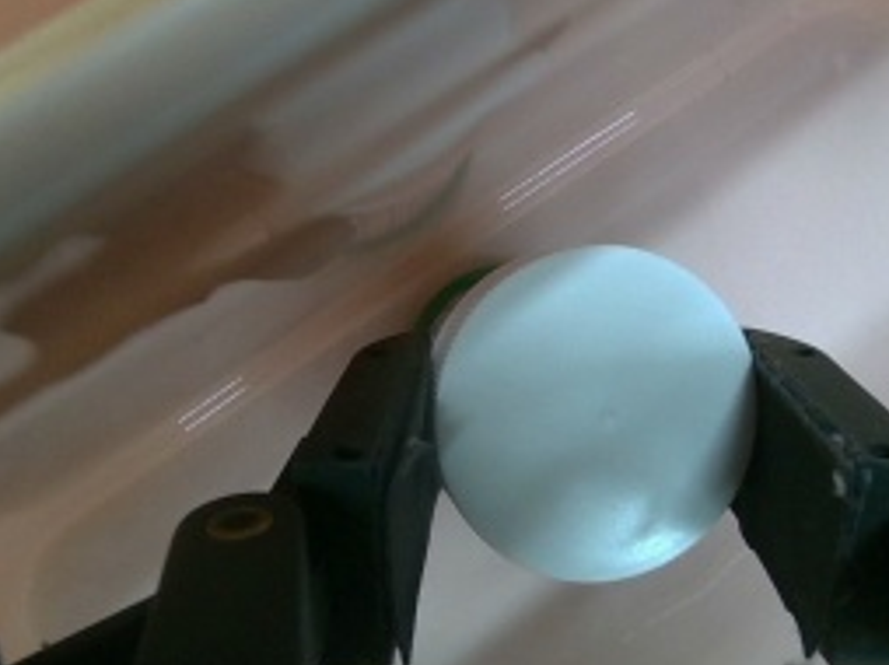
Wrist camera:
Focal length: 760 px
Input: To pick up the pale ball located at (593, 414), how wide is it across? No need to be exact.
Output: Close to 37 millimeters.
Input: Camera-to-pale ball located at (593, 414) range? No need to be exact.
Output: Maybe 86 millimeters.
